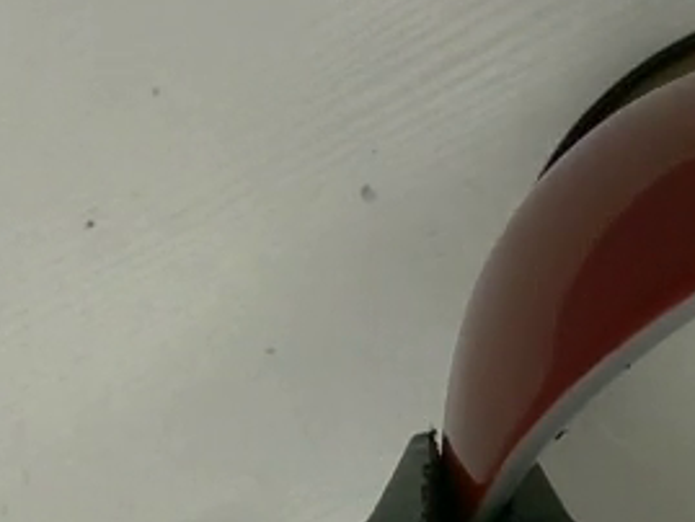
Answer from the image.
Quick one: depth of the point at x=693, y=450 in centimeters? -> 17
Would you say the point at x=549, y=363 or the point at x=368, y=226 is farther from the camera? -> point at x=368, y=226
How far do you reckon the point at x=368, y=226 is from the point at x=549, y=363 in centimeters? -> 18
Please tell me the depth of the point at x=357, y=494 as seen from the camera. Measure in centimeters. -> 30
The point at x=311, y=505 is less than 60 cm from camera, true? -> yes
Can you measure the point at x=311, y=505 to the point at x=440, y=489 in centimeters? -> 19
